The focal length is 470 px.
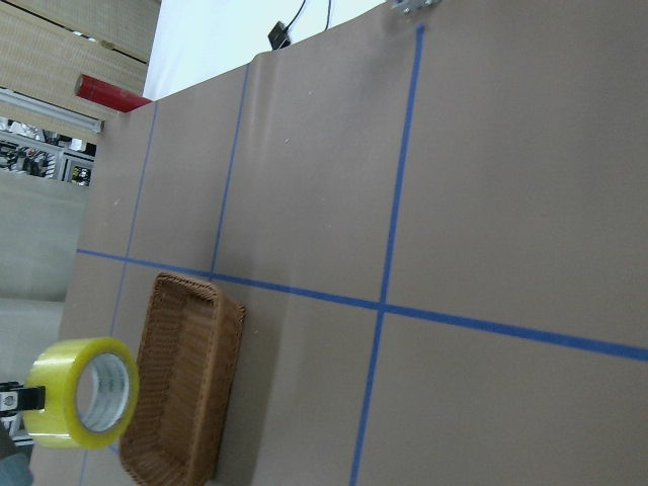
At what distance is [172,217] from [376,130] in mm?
572

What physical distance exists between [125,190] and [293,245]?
0.741 m

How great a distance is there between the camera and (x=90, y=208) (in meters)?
1.435

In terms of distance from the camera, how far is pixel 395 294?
55.4 cm

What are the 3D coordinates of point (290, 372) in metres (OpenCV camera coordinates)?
(-0.049, 0.186, 0.666)

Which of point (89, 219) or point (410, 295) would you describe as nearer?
point (410, 295)

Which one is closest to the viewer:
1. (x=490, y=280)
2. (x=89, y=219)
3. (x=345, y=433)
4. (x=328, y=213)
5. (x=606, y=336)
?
(x=606, y=336)

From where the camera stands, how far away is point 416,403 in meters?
0.510

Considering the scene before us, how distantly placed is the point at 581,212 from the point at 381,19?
389mm

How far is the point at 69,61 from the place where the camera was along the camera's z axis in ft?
5.852

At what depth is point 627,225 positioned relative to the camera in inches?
15.46

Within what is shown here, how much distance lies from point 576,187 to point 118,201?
115.1cm

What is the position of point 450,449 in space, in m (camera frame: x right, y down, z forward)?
(0.128, 0.211, 0.474)

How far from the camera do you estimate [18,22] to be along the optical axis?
1.656 metres

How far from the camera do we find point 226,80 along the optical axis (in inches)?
37.12

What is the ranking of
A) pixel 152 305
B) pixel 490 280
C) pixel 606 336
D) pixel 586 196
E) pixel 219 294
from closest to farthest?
1. pixel 606 336
2. pixel 586 196
3. pixel 490 280
4. pixel 219 294
5. pixel 152 305

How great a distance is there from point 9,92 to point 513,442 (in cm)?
149.1

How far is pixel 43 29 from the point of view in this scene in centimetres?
170.7

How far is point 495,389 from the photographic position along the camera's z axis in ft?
1.479

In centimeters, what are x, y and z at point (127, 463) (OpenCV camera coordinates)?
(-35.6, 40.1, 84.1)

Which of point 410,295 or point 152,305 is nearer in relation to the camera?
point 410,295

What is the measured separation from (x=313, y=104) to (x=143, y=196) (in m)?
0.615

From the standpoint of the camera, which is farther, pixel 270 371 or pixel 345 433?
pixel 270 371
